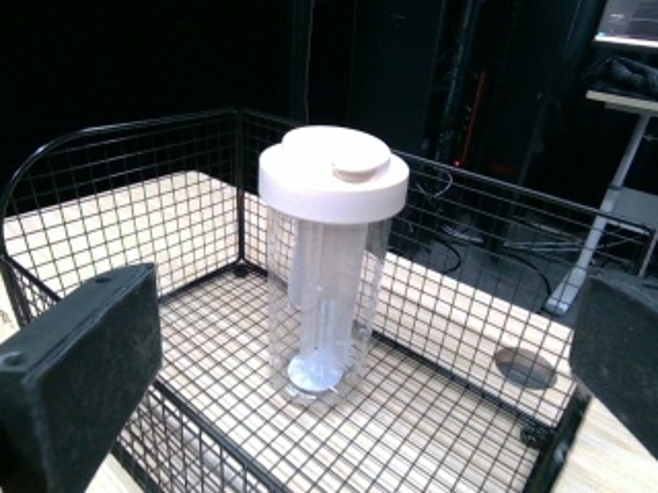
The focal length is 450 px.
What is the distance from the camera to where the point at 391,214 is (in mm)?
242

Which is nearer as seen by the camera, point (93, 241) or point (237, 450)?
point (237, 450)

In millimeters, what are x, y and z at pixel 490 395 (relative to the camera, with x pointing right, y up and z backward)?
(120, -111, -335)

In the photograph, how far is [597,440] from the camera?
31.7 centimetres

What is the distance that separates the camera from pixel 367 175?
8.88 inches

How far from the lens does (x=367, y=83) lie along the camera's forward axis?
1.626 metres

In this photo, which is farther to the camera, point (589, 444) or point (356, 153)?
point (589, 444)

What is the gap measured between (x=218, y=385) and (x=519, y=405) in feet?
0.729

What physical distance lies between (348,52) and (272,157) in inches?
58.67

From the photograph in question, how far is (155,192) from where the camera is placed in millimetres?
619

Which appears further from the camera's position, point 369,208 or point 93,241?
point 93,241

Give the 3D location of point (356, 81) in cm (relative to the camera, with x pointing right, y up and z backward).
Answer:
(10.2, 61.0, -164.5)

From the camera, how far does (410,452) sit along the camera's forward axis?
0.291m

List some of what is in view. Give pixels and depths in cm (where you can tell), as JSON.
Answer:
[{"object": "basket", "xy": [81, 220]}, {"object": "jar", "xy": [330, 298], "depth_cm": 26.2}]

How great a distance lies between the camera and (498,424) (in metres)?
0.319

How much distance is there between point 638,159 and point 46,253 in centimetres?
189.7

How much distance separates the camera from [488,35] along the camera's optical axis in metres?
1.598

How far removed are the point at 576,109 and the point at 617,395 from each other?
190.3 centimetres
